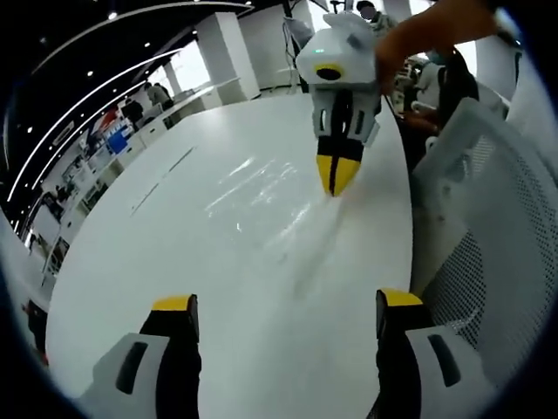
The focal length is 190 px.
Q1. please estimate depth for the spot at (153, 294)
Report lengths in millimetres.
A1. ~205 millimeters

Q2. Range to the spot at (188, 181), in millimetres?
A2. ~383 millimeters

Q3. Give me the depth of the spot at (364, 154). Report lengths in millimetres.
A3. ~306 millimeters

Q4. Looking at this photo, what's the depth of the spot at (401, 213), in millimetres?
A4. ~209 millimeters

